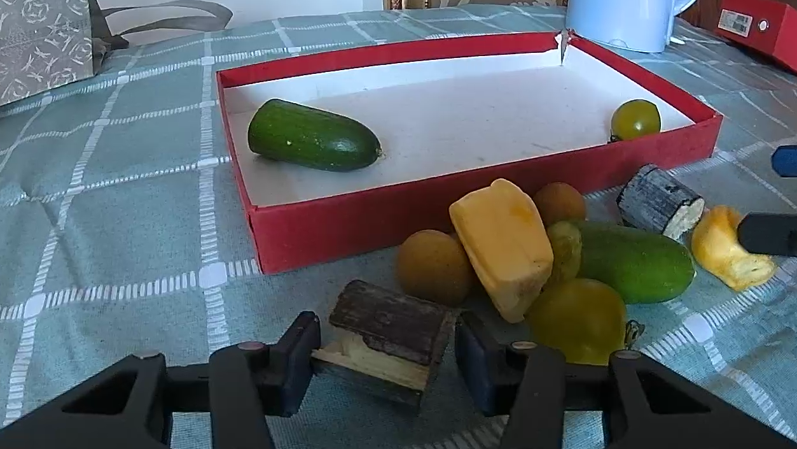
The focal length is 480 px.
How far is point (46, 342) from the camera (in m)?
0.155
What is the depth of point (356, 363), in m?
0.128
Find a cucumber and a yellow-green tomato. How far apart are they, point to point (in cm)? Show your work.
Cucumber: pixel (289, 132), depth: about 24.7 cm
Yellow-green tomato: pixel (638, 118), depth: about 27.3 cm
Offset in the image plane: about 21.5 cm
Depth offset = 27.3 - 24.7 = 2.6 cm
Total distance = sqrt(offset in the image plane^2 + depth offset^2) = sqrt(21.5^2 + 2.6^2) = 21.7 cm
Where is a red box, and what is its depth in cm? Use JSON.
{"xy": [507, 72], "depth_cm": 39.8}
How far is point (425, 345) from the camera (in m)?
0.127
